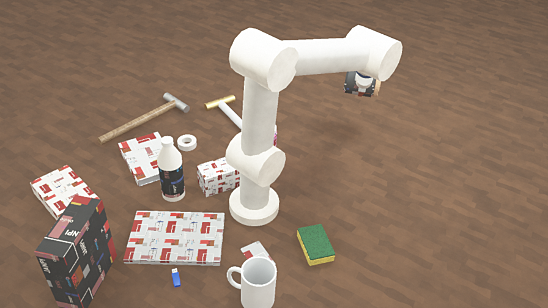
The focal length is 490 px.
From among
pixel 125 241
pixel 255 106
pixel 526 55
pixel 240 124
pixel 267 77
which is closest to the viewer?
pixel 267 77

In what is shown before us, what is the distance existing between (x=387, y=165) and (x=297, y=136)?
0.303 m

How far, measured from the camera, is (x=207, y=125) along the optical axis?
63.78 inches

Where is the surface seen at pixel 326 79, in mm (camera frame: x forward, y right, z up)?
(1868, 202, 284)

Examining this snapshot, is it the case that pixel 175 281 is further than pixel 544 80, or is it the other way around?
pixel 544 80

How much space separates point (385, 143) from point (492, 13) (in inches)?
49.62

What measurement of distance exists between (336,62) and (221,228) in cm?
51.5

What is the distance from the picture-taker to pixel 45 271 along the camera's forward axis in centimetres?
100.6

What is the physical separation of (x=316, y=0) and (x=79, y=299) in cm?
184.0

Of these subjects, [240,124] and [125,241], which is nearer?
[125,241]

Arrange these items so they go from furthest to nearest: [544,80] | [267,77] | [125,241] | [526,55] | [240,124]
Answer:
[526,55], [544,80], [240,124], [125,241], [267,77]

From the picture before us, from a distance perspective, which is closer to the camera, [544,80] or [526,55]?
[544,80]

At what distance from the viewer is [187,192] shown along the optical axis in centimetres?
138.3

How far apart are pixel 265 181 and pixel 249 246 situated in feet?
0.583

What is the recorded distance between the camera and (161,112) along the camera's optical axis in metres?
1.637

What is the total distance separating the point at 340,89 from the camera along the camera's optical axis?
5.975ft

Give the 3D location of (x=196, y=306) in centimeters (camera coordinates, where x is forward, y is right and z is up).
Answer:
(111.5, -17.8, -34.8)

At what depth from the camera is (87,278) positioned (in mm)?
1071

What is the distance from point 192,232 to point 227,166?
21.8 centimetres

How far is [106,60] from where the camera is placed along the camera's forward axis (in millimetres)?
1897

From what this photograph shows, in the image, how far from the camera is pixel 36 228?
1263 millimetres

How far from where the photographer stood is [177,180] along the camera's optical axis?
1312mm

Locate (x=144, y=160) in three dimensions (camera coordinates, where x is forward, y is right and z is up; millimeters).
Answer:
(1444, -384, -19)
